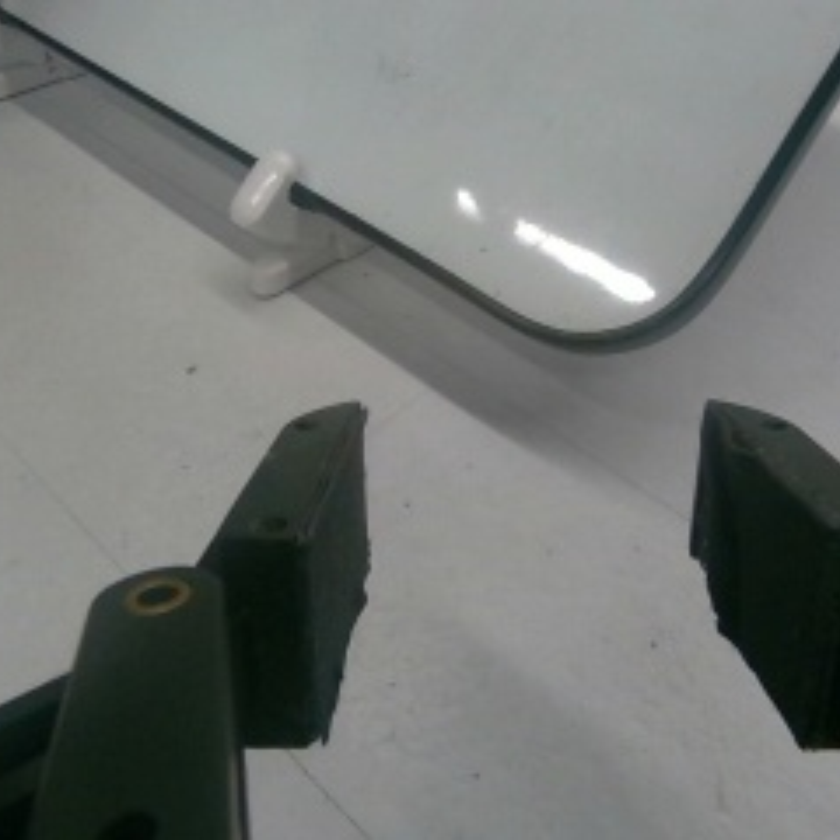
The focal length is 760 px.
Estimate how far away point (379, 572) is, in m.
0.161
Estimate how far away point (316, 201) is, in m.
0.196
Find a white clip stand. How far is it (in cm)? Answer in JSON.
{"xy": [309, 239], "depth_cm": 21.3}
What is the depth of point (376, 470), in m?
0.179
